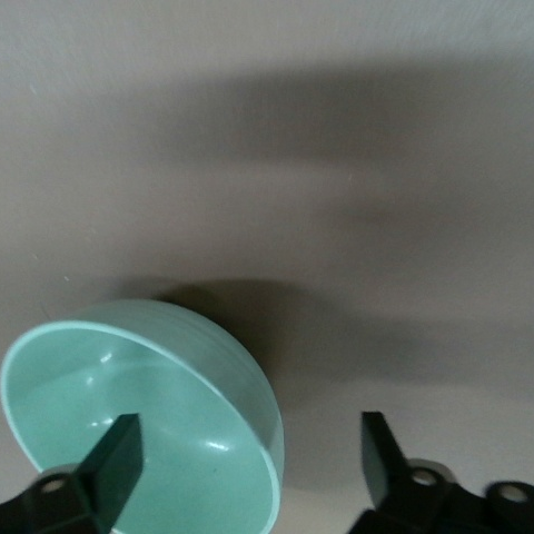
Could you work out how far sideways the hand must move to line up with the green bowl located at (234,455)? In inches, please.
Left by 0.5 in
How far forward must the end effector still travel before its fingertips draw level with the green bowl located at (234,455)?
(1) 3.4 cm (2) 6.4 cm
(2)
